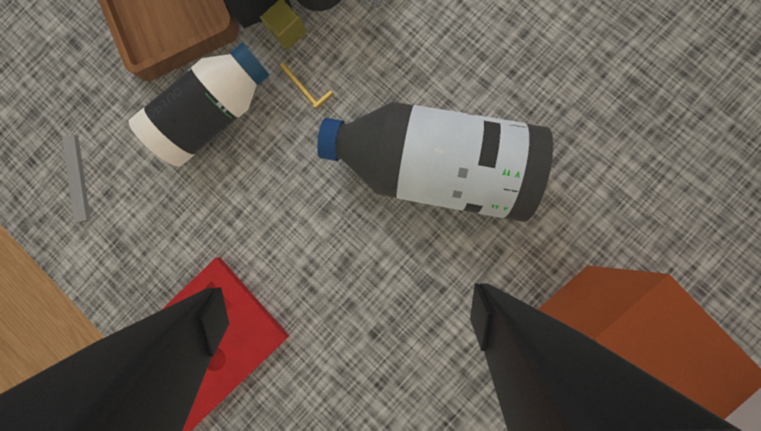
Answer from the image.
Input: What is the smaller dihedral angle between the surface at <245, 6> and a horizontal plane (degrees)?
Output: approximately 90 deg
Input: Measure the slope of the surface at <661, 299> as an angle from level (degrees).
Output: approximately 0 deg
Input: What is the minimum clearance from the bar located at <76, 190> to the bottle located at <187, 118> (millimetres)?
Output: approximately 75 millimetres
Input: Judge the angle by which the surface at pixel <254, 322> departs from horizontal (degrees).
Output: approximately 0 deg
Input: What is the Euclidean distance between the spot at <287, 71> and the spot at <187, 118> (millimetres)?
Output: approximately 90 millimetres
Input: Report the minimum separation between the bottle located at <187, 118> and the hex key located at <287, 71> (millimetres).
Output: approximately 13 millimetres
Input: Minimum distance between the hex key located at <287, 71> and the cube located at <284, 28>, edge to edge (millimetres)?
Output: approximately 11 millimetres
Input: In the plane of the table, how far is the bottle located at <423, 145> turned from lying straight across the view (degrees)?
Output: approximately 11 deg
